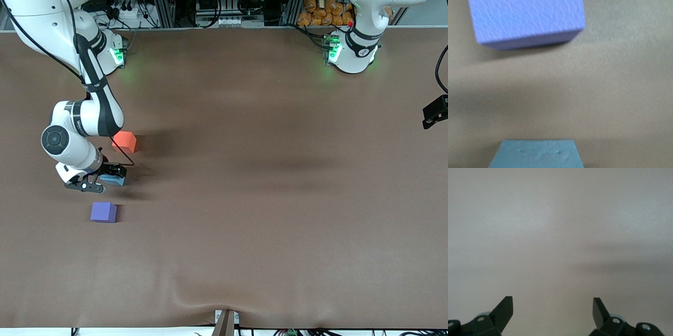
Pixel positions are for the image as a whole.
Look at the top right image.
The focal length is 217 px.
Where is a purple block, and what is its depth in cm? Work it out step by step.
Position in the image: (523, 12)
Edges: (471, 14), (584, 14)
Span in pixels = 584 - 471 = 113 px
Real span ~ 6.0 cm
Distance from the camera = focal length * real span / span in pixels = 217 * 6.0 / 113 = 11.5 cm
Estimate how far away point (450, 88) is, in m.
0.18
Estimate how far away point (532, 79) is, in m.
0.18
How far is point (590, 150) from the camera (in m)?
0.19
